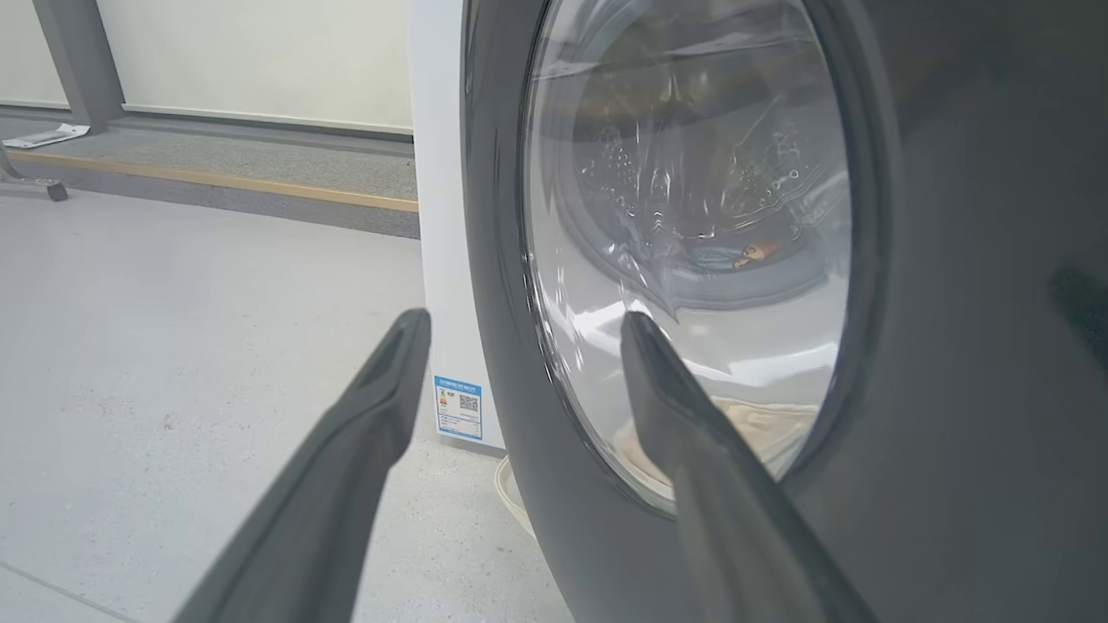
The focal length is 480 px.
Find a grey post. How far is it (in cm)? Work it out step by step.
Location: (67, 30)
Opposite edges: (44, 36), (100, 19)
Span in the image = √((100 − 44)² + (36 − 19)²) = 59 px
True span ≈ 16.3 cm
Depth = focal length × true span ÷ span in the image = 480 × 16.3 ÷ 59 = 132.6 cm
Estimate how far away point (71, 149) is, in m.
1.447
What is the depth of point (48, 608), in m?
0.512
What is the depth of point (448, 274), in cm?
56.6
